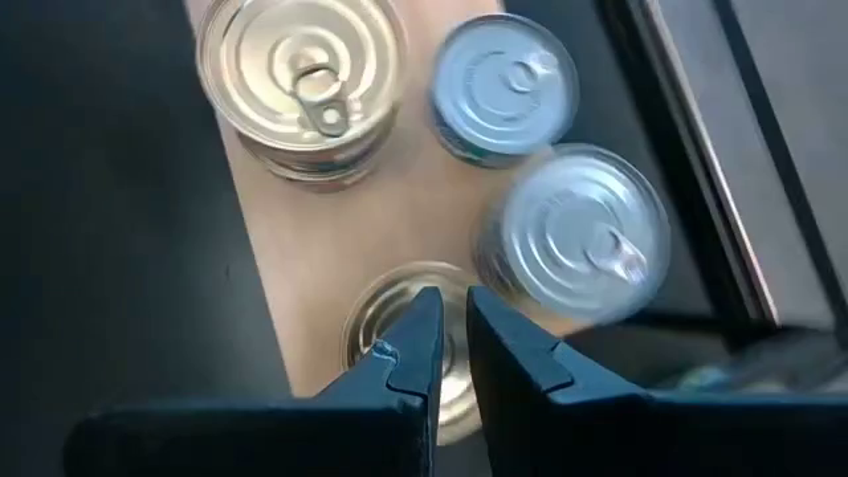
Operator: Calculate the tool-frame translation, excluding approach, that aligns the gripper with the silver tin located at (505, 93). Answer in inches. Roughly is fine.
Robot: Right by 2 inches; up by 2 inches
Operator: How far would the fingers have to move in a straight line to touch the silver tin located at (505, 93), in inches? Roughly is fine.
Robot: 7 inches
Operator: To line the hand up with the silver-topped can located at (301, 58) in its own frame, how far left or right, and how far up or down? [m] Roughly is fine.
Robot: Left by 0.06 meters; up by 0.06 meters
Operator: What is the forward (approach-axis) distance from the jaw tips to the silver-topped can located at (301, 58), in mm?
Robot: 108 millimeters
